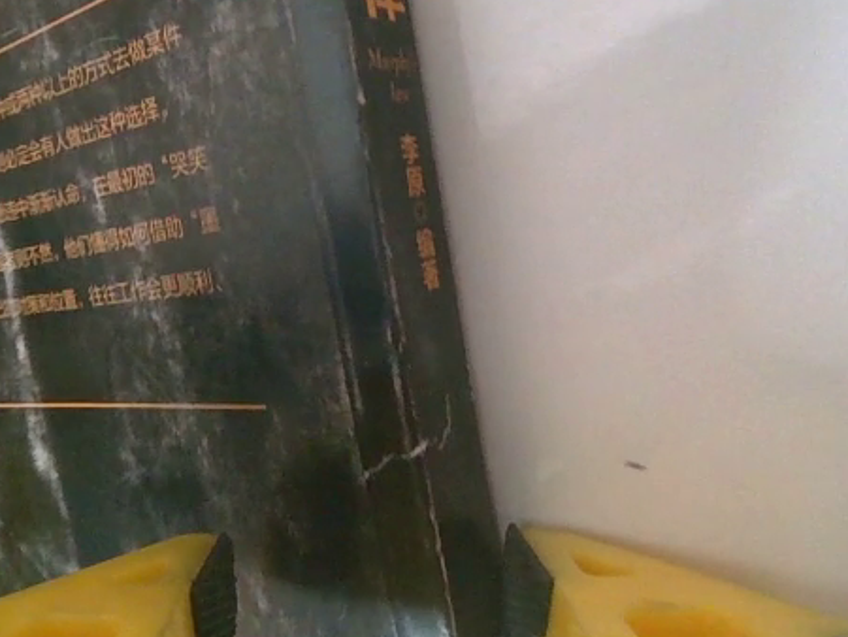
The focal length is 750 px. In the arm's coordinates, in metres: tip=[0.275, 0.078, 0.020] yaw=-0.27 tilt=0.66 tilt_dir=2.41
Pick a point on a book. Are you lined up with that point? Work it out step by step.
Book: at (85, 89)
Going straight down, the gripper lands at: (368, 571)
Gap right in the image ~ -0.035 m
Gap up in the image ~ 0.060 m
Image right, in the arm's axes = (cos(yaw), sin(yaw)) = (cos(-0.27), sin(-0.27)) = (0.964, -0.267)
Image up, in the arm's axes = (-sin(yaw), cos(yaw)) = (0.267, 0.964)
Move = gap right * image right + gap up * image up = -0.035 * (0.964, -0.267) + 0.060 * (0.267, 0.964) = (-0.018, 0.067) m
Goal = tip + move = (0.275, 0.078) + (-0.018, 0.067) = (0.257, 0.145) m
Length of the move = sqrt((-0.018)**2 + 0.067**2) = 0.069 m
Lined up (within 0.02 m)? 0.069 >= 0.02, so no
